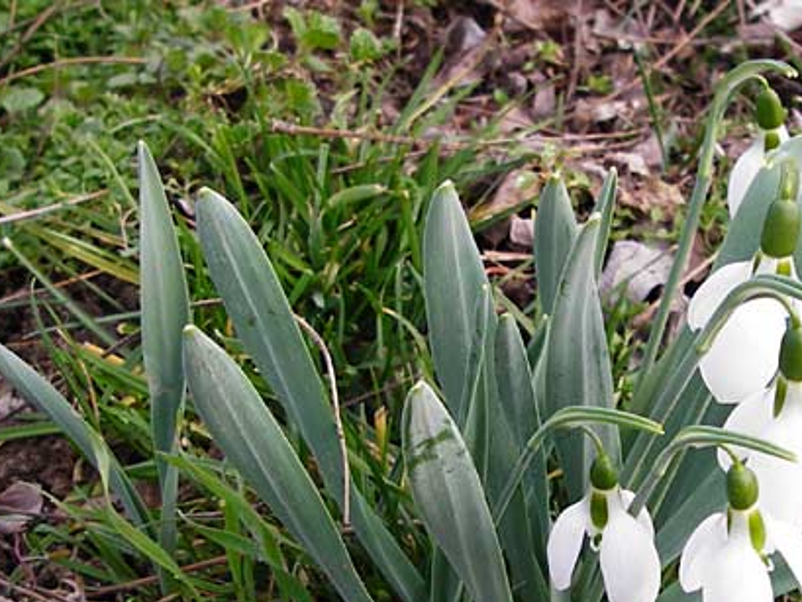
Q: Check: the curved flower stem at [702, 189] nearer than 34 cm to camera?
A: No
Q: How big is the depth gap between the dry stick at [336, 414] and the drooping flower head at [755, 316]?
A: About 9.8 cm
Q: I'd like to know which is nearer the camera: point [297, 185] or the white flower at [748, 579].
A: The white flower at [748, 579]
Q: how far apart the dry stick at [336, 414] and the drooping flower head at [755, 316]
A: About 15.1 cm
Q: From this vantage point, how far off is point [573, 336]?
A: About 59.3 cm
